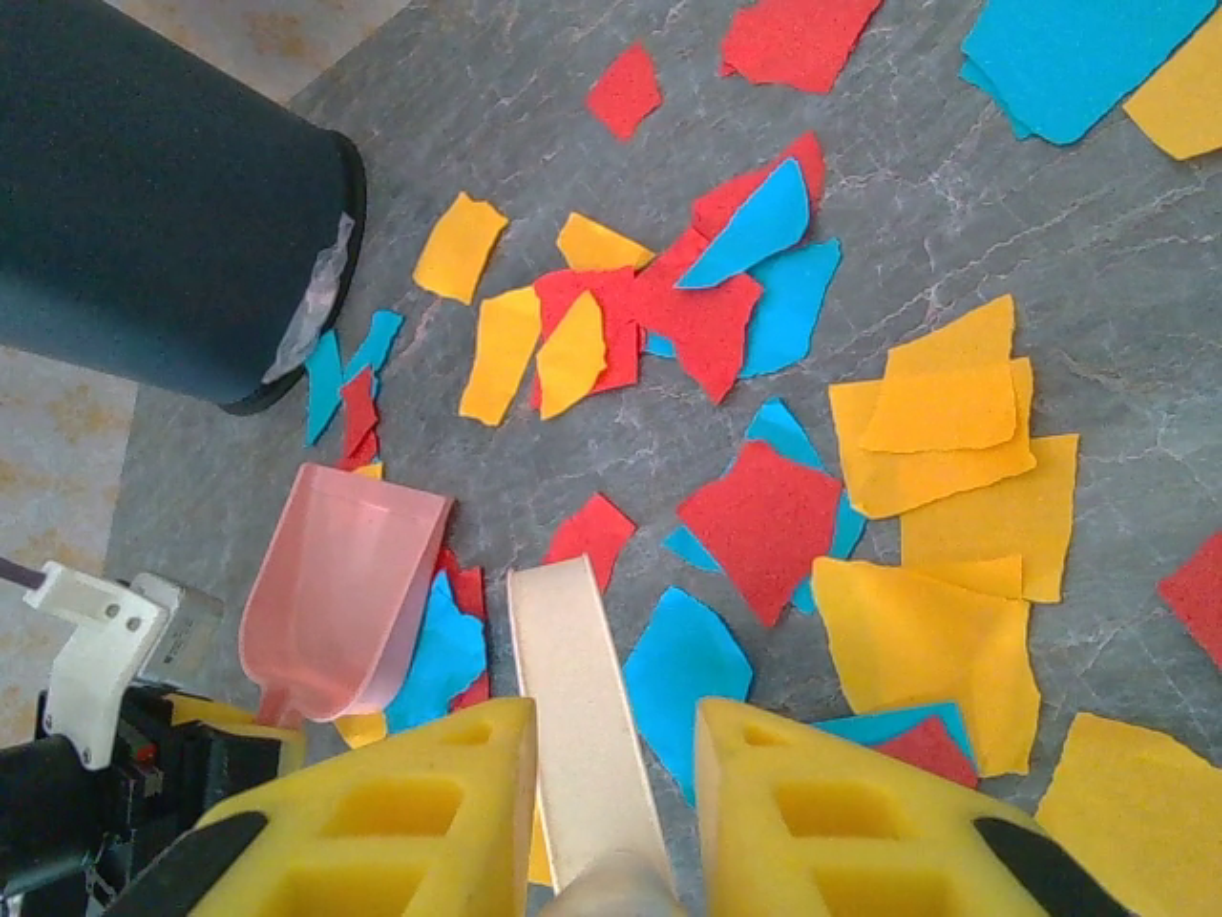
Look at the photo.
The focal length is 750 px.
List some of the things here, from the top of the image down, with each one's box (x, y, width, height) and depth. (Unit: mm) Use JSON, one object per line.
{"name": "blue cloth piece", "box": [962, 0, 254, 145], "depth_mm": 247}
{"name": "red cloth piece", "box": [722, 0, 160, 94], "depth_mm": 316}
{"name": "red cloth piece", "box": [586, 42, 77, 99], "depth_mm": 379}
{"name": "blue cloth piece", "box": [676, 159, 134, 131], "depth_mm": 301}
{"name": "yellow cloth piece", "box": [412, 193, 96, 113], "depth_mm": 437}
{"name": "yellow cloth piece", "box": [556, 212, 99, 59], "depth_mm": 371}
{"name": "yellow cloth piece", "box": [458, 287, 82, 139], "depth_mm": 395}
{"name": "yellow cloth piece", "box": [537, 292, 68, 128], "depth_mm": 355}
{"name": "yellow cloth piece", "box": [859, 294, 159, 159], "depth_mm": 246}
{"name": "yellow cloth piece", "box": [829, 357, 206, 161], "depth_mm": 254}
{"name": "yellow cloth piece", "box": [901, 434, 178, 168], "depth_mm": 224}
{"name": "red cloth piece", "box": [676, 441, 166, 186], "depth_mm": 277}
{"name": "pink dustpan", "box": [239, 464, 214, 260], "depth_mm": 432}
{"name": "red cloth piece", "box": [542, 493, 94, 99], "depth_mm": 327}
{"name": "yellow cloth piece", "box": [813, 558, 228, 218], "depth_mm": 239}
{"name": "blue cloth piece", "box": [384, 571, 103, 163], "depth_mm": 366}
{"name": "blue cloth piece", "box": [624, 586, 128, 218], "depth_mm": 286}
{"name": "yellow cloth piece", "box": [1037, 713, 185, 204], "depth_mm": 194}

